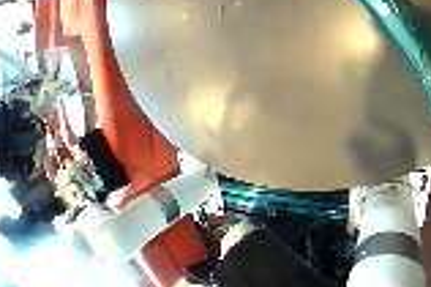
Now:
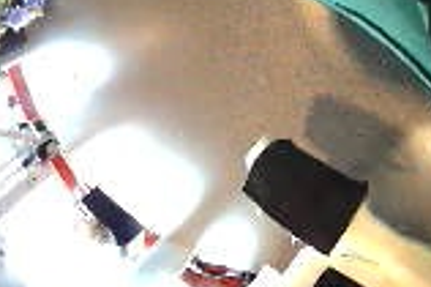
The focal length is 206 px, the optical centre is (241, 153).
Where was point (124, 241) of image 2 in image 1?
[109, 187]
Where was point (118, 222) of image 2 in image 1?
[109, 168]
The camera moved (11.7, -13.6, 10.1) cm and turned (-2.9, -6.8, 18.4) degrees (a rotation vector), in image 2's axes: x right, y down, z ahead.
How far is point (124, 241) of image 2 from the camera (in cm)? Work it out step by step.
Same point in image 1: (109, 187)
Lens distortion: too large to triangulate
Estimated depth ≈ 90.6 cm
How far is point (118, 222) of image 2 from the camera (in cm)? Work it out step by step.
Same point in image 1: (109, 168)
Lens distortion: too large to triangulate
Estimated depth ≈ 95.4 cm
